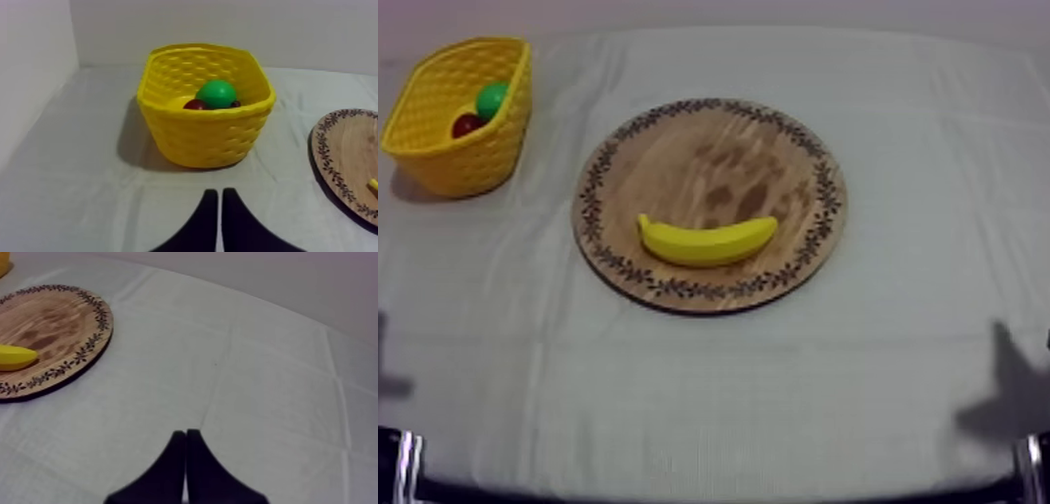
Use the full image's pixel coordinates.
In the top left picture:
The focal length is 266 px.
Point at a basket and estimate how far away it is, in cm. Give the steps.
Pixel: (203, 130)
Edge pixels: (138, 103), (272, 109)
Size in the image = √((272 − 138)² + (109 − 103)²) = 134 px
Physical size ≈ 16.6 cm
Distance = focal length × physical size / size in the image = 266 × 16.6 / 134 = 33.0 cm
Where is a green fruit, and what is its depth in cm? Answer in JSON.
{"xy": [216, 93], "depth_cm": 43.9}
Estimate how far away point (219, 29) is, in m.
0.61
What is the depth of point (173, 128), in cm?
31.4
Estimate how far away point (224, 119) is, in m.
0.30
